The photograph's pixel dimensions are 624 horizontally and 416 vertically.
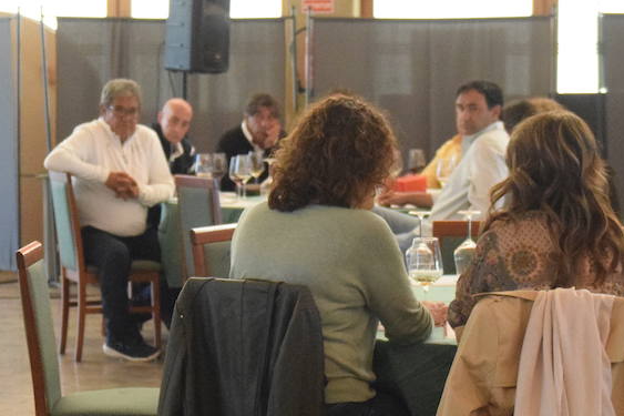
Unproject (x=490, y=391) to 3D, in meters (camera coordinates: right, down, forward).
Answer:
(0.36, 0.37, 3.18)

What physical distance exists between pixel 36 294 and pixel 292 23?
20.8ft

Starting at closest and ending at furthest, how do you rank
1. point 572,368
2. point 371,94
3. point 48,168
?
point 572,368
point 48,168
point 371,94

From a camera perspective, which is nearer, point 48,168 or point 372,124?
point 372,124

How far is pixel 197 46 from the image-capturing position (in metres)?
9.37

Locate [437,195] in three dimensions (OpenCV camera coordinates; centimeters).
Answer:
(59, -6, 746)

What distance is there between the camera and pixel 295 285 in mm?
3367

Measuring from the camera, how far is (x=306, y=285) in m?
3.40

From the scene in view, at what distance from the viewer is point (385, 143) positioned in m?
3.61

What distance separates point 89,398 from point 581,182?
1.52m

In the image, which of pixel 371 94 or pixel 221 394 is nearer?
pixel 221 394

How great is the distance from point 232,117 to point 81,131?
2682 mm

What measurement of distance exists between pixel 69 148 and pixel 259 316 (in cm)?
424

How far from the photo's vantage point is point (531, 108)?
6.01 m

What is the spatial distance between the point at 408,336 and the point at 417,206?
15.1 feet

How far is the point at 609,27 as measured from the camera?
375 inches

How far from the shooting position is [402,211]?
22.8 feet

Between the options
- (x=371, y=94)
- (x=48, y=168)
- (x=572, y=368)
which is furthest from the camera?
(x=371, y=94)

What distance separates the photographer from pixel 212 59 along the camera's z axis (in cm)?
952

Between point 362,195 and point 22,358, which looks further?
point 22,358

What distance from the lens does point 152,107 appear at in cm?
1016

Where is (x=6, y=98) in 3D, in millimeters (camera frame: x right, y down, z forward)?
(-1993, -715, 10169)

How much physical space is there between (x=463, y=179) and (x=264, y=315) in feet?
12.1
